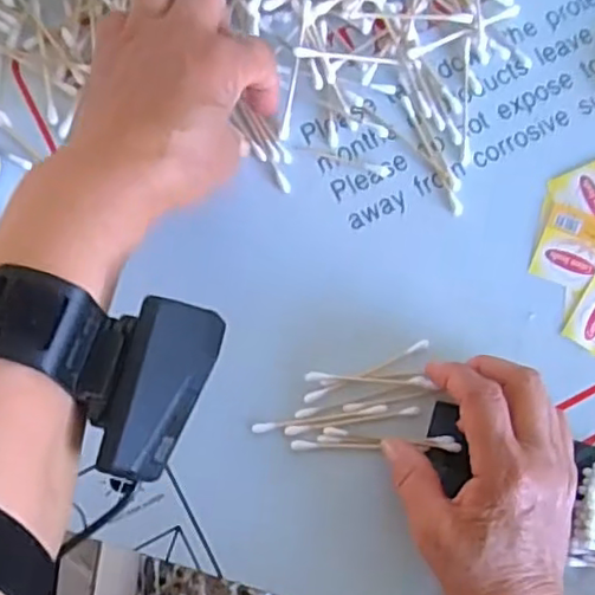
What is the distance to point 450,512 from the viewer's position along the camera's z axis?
327mm

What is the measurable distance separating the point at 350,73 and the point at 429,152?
0.065 m

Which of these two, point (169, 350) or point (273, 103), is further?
point (273, 103)

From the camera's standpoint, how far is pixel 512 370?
34.7 centimetres

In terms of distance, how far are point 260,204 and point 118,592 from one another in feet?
1.556

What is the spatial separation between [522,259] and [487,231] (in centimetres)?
2.5

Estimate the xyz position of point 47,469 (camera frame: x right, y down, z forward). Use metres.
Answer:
(-0.088, 0.062, 0.264)

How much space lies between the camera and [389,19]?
416mm

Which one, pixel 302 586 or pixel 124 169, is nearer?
pixel 124 169

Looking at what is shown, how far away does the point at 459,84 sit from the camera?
1.373ft

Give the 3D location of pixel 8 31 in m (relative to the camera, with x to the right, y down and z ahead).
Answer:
(-0.155, -0.143, 0.435)

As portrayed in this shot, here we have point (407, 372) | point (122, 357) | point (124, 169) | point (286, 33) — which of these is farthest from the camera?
point (286, 33)

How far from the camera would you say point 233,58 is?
0.350 metres

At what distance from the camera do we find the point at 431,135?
413 mm

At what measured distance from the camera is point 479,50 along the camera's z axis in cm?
41.5

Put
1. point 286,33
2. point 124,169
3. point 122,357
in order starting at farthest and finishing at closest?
point 286,33, point 124,169, point 122,357

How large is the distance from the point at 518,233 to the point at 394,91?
0.350 feet

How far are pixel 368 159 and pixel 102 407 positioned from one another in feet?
0.698

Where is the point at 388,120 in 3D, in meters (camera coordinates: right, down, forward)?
(0.053, -0.099, 0.419)

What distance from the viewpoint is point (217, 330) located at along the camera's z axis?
0.298 metres

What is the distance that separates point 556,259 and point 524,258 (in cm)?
1.8

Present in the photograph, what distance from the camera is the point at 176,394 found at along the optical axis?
0.284m

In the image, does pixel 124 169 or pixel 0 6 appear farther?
pixel 0 6
